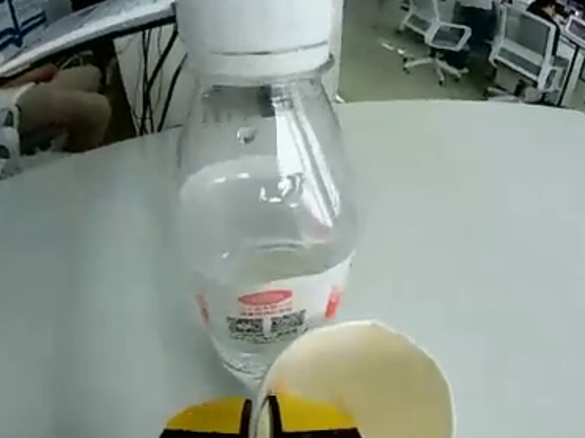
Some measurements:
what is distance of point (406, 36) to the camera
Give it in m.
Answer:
3.238 metres
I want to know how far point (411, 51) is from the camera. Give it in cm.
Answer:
299.9 centimetres
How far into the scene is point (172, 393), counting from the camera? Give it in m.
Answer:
0.153 metres
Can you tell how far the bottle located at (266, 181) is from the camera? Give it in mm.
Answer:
73 millimetres
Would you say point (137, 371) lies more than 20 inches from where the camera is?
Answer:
no
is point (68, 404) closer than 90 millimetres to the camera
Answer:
no
